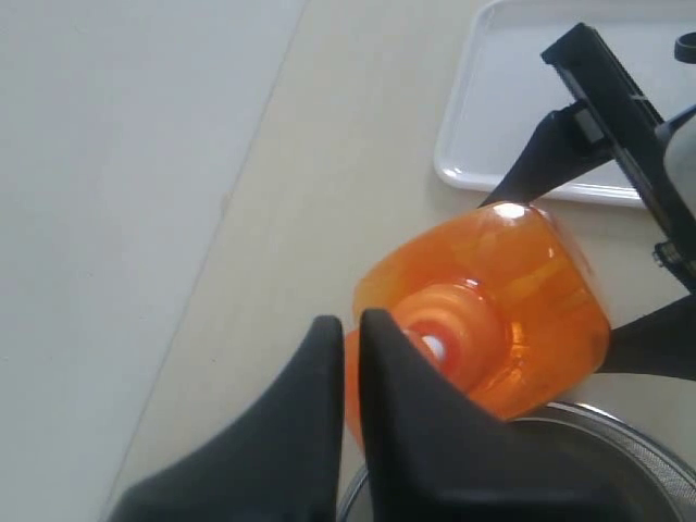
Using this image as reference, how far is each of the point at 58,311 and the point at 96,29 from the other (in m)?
0.187

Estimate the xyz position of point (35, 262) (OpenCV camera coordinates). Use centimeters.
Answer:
(-18.3, 1.5, 32.0)

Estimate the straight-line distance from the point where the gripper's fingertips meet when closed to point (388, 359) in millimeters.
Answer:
29

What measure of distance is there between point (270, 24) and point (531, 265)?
0.414 m

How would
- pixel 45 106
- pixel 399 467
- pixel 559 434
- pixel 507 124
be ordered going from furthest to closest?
pixel 507 124
pixel 45 106
pixel 559 434
pixel 399 467

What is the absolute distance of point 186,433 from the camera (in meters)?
0.402

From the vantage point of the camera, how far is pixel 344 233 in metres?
0.419

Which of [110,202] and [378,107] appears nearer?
[110,202]

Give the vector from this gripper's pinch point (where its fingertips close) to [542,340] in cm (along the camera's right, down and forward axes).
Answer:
(7.0, 0.6, 7.7)

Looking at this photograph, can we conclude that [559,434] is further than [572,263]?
Yes

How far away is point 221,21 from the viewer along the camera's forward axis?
469mm

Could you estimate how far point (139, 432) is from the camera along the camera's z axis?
1.368 ft

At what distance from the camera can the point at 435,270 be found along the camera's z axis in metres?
0.206

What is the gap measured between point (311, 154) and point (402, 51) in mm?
120

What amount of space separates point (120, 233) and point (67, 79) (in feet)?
0.340

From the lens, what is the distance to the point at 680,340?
0.689 ft

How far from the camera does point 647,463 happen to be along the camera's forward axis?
0.266m

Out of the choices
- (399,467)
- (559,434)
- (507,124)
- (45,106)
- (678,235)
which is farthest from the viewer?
(507,124)

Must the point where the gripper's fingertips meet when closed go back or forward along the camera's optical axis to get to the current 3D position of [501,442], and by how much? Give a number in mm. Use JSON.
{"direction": "back", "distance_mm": 53}

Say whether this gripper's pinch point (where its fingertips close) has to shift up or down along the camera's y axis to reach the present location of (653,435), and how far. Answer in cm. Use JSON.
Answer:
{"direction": "down", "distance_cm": 7.7}

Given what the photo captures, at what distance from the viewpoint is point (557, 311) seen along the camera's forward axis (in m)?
0.198

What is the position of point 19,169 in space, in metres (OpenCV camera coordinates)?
(-0.185, -0.038, 0.307)

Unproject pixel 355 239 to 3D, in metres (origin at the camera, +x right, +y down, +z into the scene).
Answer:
(0.007, 0.003, 0.413)

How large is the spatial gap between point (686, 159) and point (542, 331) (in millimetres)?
82

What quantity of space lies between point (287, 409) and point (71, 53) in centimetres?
34.6

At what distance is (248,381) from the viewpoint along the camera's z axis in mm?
400

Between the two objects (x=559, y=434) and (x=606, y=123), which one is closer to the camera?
(x=606, y=123)
